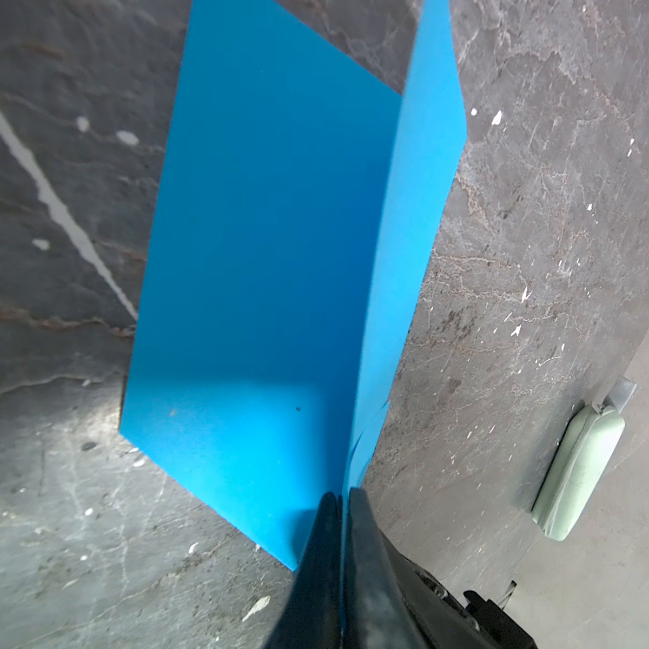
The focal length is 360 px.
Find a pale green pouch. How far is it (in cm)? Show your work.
Pixel: (578, 472)
Endpoints: (543, 533), (607, 404)
Size in pixels = sqrt((607 - 543)^2 + (533 - 404)^2) = 144 px
Actual size: about 18.0 cm
Depth = focal length * actual size / size in pixels = 360 * 18.0 / 144 = 45.0 cm
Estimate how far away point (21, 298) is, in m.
0.070
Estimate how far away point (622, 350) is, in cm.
50.1
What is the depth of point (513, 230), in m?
0.182
